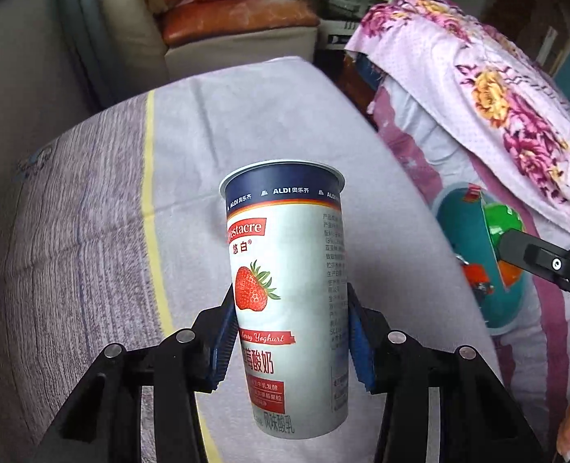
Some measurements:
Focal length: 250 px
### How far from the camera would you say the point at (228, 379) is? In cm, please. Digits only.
15.1

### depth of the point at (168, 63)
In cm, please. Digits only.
72.5

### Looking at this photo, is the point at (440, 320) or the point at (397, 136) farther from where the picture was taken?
point at (397, 136)

